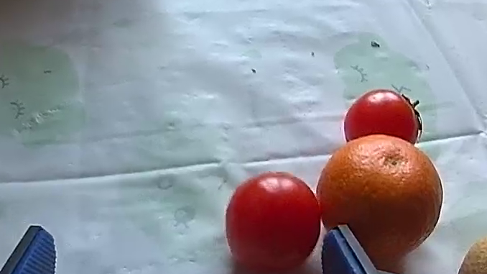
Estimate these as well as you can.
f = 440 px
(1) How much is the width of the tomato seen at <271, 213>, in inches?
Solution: About 1.1 in.
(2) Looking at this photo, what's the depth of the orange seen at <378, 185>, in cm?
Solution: Depth: 11.3 cm.
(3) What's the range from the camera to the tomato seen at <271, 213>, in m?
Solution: Around 0.118 m.
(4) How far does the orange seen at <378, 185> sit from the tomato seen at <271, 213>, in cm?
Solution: Estimated: 3.1 cm.
